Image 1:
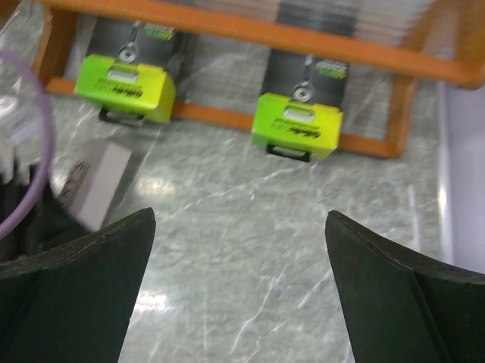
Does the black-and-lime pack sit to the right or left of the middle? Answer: left
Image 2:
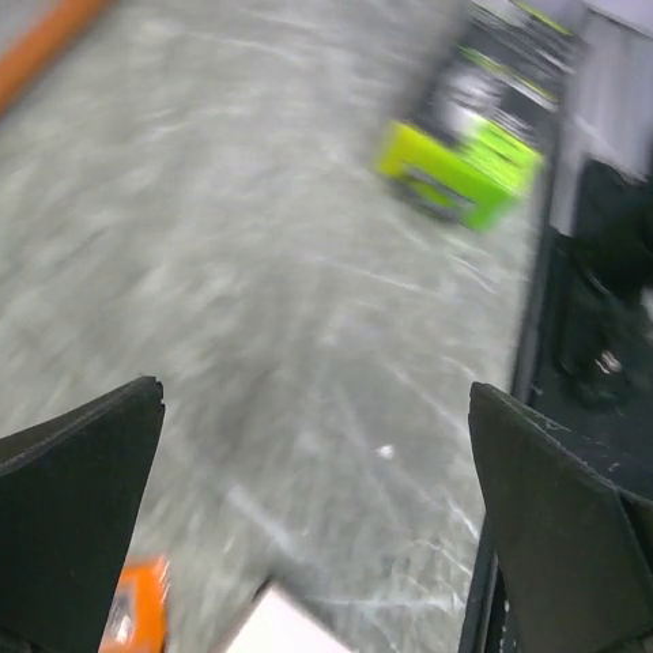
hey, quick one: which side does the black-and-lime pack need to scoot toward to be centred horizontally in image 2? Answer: left
